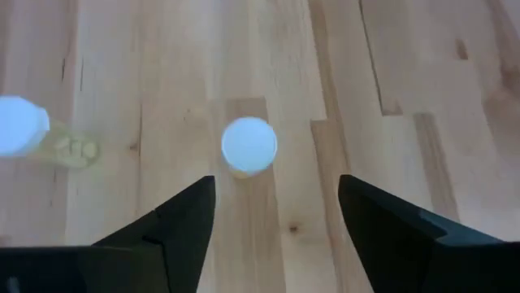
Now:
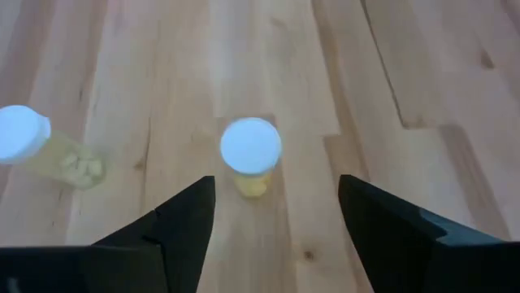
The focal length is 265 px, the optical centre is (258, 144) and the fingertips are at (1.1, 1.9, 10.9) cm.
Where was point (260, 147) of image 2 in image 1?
[259, 147]
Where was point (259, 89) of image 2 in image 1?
[250, 69]
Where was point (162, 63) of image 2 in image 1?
[147, 35]
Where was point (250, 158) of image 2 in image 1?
[250, 157]
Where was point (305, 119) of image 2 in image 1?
[294, 103]
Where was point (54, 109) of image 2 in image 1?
[35, 84]
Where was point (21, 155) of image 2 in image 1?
[22, 149]
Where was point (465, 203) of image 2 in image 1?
[427, 188]
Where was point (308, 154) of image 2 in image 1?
[296, 138]
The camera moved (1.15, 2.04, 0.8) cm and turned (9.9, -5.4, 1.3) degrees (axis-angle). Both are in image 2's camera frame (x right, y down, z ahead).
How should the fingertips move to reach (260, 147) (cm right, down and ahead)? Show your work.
Match in image 1: (259, 147)
Lens distortion: small
Without the rotation = (259, 147) rotated by (-9.9, 5.4, -1.3) degrees = (285, 193)
Parallax in y = 193 − 147 = 46 px
Pixels from centre = 193 − 144 = 49 px
Depth = (focal length × move down − pixels from centre × move ahead) ÷ parallax = (265 × 2.04 − 49 × 0.8) ÷ 46 = (540.6 − 39.2) ÷ 46 = 501.4 ÷ 46 = 10.9 cm
Right of the camera = (x − centre x) × depth ÷ focal length = (260 − 258) × 10.9 ÷ 265 = 0.1 cm
Down from the camera = (y − centre y) × depth ÷ focal length = (147 − 144) × 10.9 ÷ 265 = 0.1 cm
From the fingertips = (right, down, depth) − fingertips = (0.1, 0.1, 10.9) − (1.1, 1.9, 10.9) = (-1.0, -1.8, 0.0) cm
Would closing now pinch that exact spot? maybe
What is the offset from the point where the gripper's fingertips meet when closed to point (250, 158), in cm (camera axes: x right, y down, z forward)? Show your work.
Match in image 1: (250, 157)
Lens distortion: small
Without the rotation = (250, 157) rotated by (-9.9, 5.4, -1.3) degrees = (276, 204)
Parallax in y = 204 − 158 = 46 px
Pixels from centre = 204 − 144 = 60 px
Depth = (focal length × move down − pixels from centre × move ahead) ÷ parallax = (265 × 2.04 − 60 × 0.8) ÷ 46 = (540.6 − 48) ÷ 46 = 492.6 ÷ 46 = 10.7 cm
Right of the camera = (x − centre x) × depth ÷ focal length = (250 − 258) × 10.7 ÷ 265 = -0.3 cm
Down from the camera = (y − centre y) × depth ÷ focal length = (158 − 144) × 10.7 ÷ 265 = 0.6 cm
From the fingertips = (right, down, depth) − fingertips = (-0.3, 0.6, 10.7) − (1.1, 1.9, 10.9) = (-1.4, -1.3, -0.2) cm
Would closing now pinch that exact spot? maybe
